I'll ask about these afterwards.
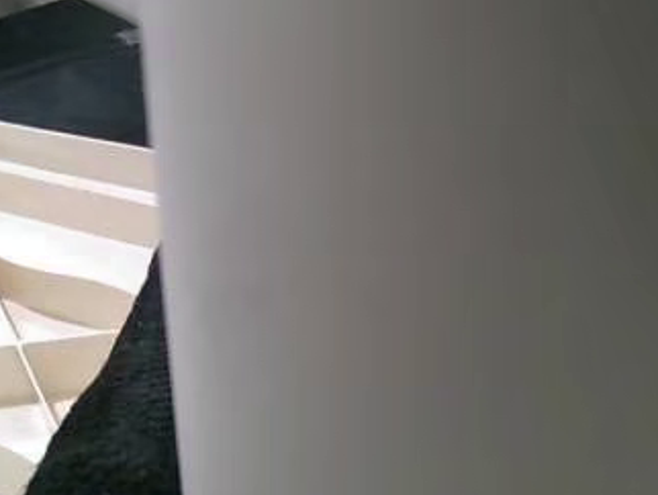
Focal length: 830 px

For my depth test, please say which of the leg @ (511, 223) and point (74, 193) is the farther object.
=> It's point (74, 193).
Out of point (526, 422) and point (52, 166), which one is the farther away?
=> My answer is point (52, 166).
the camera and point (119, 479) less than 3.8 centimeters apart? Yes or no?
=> no
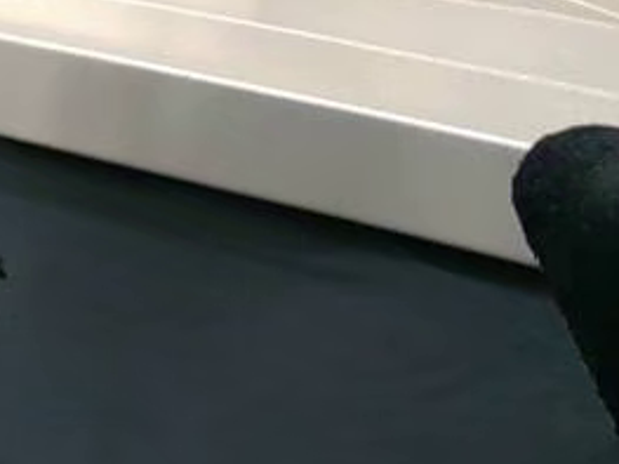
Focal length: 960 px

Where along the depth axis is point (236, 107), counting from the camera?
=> Maybe 23.4 centimeters.
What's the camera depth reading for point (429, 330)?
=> Its depth is about 22.5 centimeters.
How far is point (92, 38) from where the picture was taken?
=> I'd say 26.7 centimeters.
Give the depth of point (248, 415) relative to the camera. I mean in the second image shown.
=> Point (248, 415) sits about 19.7 centimeters away.
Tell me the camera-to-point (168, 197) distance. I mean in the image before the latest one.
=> 6.2 centimeters or so.
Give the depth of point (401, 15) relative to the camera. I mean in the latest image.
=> I'd say 26.5 centimeters.
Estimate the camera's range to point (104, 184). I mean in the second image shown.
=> 25.5 centimeters from the camera.
